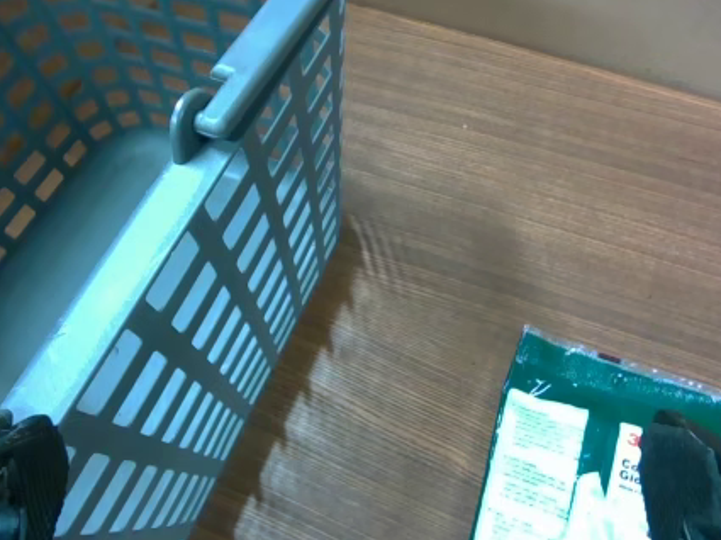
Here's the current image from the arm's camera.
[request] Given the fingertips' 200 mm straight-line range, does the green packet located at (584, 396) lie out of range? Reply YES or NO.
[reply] YES
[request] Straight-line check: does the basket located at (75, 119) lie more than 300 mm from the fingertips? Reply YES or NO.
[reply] YES
